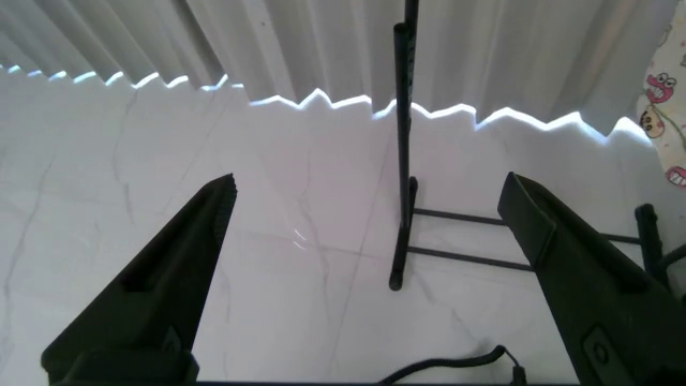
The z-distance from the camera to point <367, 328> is 101.6 cm.
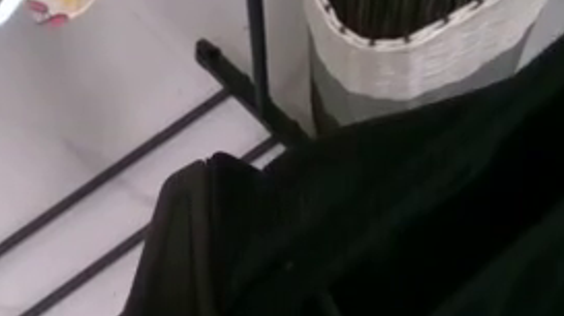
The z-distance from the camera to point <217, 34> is 135.6 cm.
